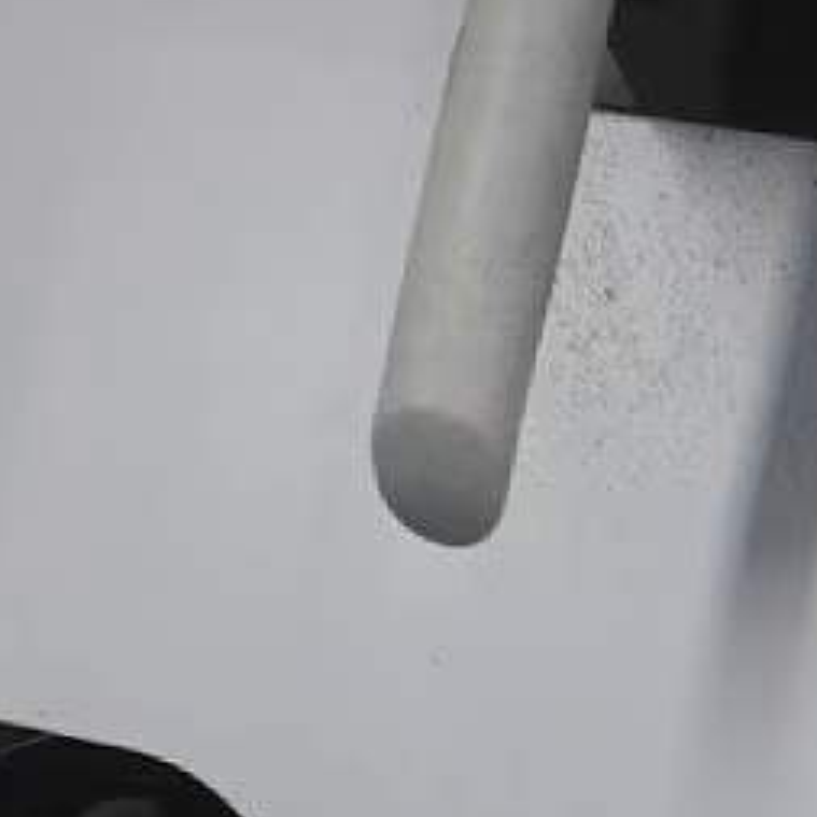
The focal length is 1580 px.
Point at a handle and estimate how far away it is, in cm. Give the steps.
Location: (518, 111)
Edges: (428, 183), (566, 214)
Size in the image = sqrt((566 - 428)**2 + (214 - 183)**2) = 141 px
Real size ~ 1.8 cm
Depth = focal length * real size / size in the image = 1580 * 1.8 / 141 = 20.2 cm
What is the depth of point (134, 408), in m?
0.363
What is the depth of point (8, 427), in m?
0.368
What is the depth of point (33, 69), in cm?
36.6
